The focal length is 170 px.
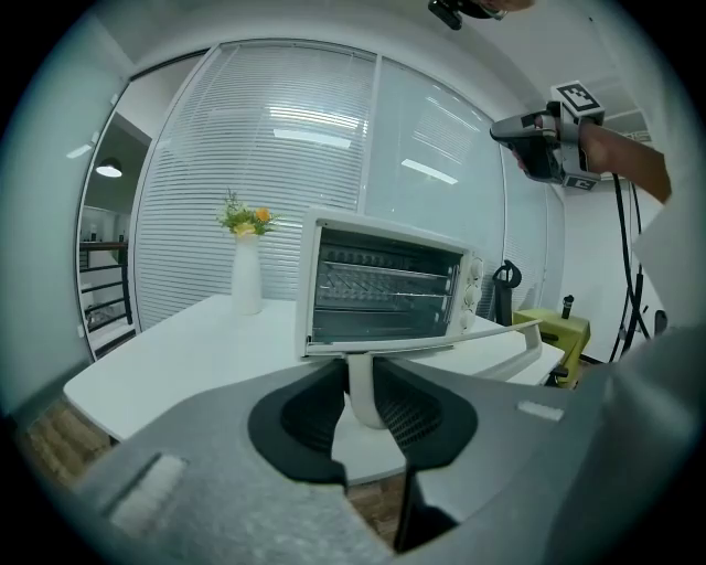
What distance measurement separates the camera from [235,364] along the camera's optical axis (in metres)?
0.24

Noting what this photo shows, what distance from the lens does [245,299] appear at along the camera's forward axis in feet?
1.44

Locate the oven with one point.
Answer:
(386, 281)

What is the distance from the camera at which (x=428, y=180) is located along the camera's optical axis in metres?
0.74

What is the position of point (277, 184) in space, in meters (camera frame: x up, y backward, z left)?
(0.391, -0.591, 0.317)

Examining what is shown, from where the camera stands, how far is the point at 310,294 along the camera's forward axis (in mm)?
269

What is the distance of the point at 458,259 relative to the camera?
35.1cm

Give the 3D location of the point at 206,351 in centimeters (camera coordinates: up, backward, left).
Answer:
(-14.0, -24.9, 29.1)

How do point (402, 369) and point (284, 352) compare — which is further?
point (284, 352)

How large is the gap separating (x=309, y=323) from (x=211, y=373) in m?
0.19

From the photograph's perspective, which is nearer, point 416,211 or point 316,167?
point 316,167

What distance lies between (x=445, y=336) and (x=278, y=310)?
51.0 centimetres

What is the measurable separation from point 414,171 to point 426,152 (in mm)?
163

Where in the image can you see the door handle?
(362,400)

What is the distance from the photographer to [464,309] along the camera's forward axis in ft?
1.18

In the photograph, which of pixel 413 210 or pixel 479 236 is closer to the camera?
pixel 413 210

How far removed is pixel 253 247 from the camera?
431 millimetres

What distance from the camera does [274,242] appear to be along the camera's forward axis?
624 mm

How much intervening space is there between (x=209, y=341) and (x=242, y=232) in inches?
11.40
